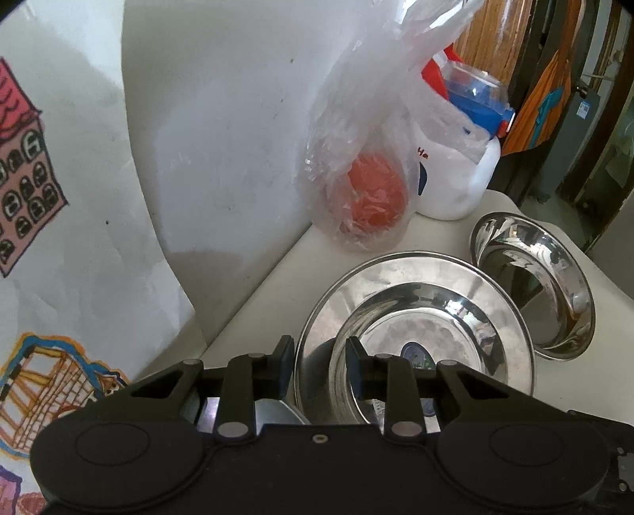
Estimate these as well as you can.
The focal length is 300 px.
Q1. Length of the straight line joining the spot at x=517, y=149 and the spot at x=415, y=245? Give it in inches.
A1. 26.8 inches

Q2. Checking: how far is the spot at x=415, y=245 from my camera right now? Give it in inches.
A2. 10.7 inches

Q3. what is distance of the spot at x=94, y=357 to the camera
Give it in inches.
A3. 4.1 inches

